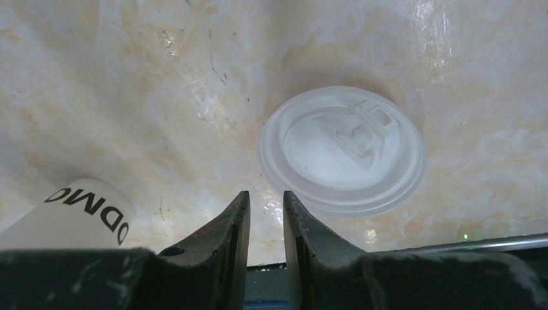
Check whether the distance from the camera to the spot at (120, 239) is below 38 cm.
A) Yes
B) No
A

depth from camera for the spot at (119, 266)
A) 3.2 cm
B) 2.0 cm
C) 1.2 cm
A

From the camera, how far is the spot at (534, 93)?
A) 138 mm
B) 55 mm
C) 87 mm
A

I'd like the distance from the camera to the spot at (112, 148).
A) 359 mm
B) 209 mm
B

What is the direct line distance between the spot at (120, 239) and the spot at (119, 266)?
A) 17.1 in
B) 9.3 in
B

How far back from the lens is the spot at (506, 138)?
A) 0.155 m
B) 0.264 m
A

